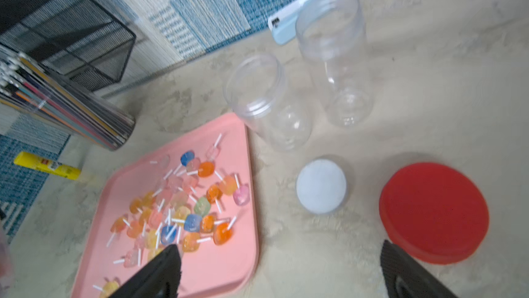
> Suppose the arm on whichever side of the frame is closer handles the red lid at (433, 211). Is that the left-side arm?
no
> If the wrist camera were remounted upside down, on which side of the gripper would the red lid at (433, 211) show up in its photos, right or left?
left
